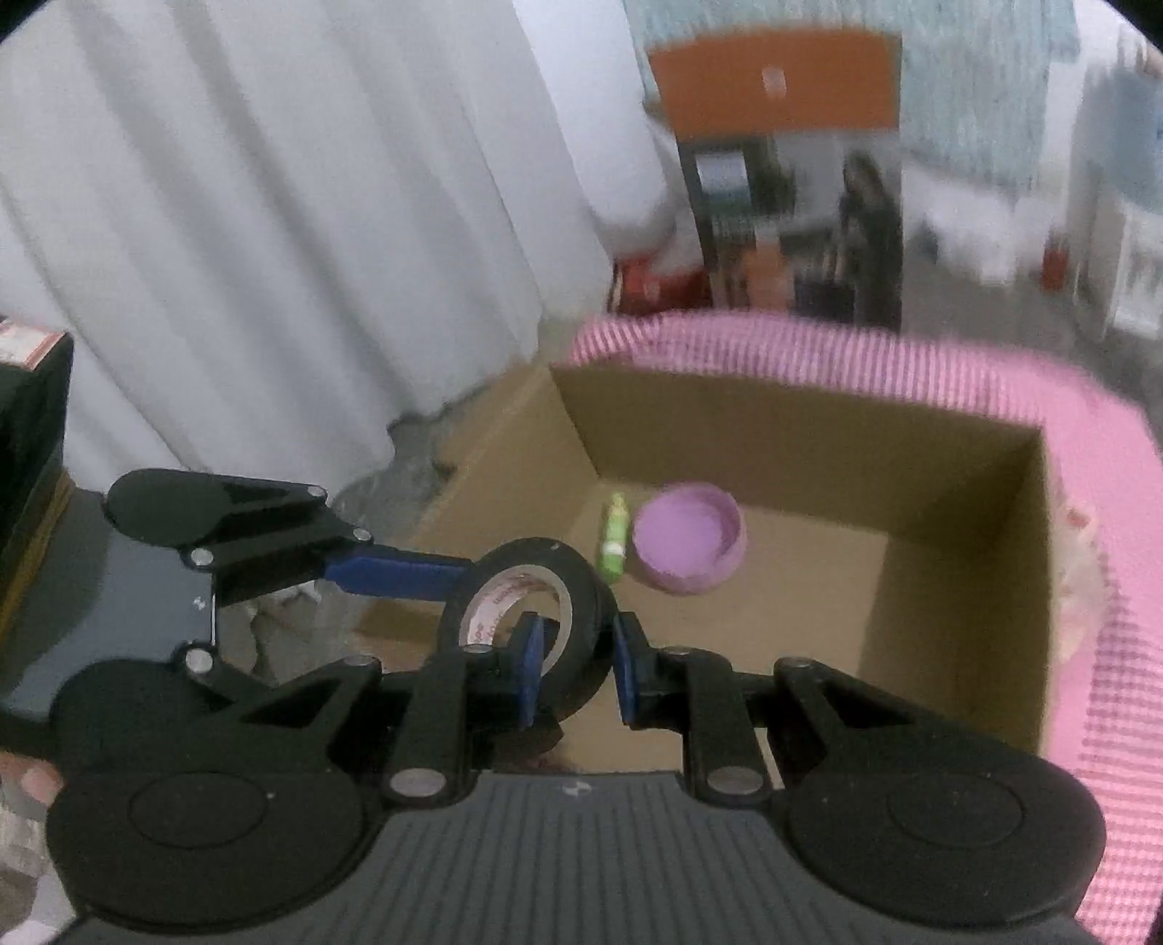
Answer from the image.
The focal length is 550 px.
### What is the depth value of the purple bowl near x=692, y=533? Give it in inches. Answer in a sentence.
The camera sees the purple bowl near x=692, y=533 at a depth of 13.4 in.

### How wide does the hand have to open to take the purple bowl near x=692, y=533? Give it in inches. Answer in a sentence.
The physical width of the purple bowl near x=692, y=533 comes out to 2.7 in.

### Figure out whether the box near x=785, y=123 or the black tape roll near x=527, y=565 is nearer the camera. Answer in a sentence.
Looking at the black tape roll near x=527, y=565 and the box near x=785, y=123, what sits nearer the lens is the black tape roll.

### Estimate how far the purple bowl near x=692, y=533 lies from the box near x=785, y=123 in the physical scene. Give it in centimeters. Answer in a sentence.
The actual distance between the box near x=785, y=123 and the purple bowl near x=692, y=533 is close to 82.0 cm.

